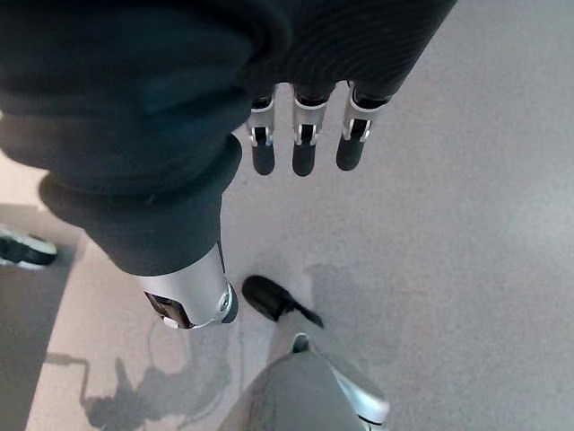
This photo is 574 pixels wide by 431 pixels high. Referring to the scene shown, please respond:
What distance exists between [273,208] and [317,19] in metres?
0.61

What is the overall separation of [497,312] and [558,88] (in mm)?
551

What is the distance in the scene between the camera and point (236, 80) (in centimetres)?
7.7

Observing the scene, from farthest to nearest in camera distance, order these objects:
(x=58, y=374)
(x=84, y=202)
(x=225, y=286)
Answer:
1. (x=58, y=374)
2. (x=225, y=286)
3. (x=84, y=202)

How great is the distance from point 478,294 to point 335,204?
1.119ft

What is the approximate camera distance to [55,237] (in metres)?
0.74

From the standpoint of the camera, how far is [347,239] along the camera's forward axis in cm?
63.6

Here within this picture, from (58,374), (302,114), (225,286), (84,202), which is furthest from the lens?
(58,374)

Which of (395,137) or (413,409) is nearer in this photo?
(413,409)

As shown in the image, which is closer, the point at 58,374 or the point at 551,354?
the point at 551,354

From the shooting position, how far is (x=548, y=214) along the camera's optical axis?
23.30 inches

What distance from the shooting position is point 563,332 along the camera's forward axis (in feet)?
1.76

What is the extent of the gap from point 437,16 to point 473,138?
2.396ft

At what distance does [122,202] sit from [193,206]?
0.067 feet

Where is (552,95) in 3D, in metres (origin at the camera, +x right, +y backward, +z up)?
(0.649, -0.650, 0.312)

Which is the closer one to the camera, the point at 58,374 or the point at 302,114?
the point at 302,114

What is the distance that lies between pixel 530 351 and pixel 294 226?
1.701 feet

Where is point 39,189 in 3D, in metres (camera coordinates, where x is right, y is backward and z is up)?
(-0.071, -0.086, 0.012)

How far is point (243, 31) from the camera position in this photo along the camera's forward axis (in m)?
0.06

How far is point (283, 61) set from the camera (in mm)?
79

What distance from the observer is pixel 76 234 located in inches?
28.93

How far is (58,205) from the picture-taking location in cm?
8.3

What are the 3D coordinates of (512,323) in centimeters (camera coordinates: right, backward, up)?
(46.6, -55.4, -18.5)
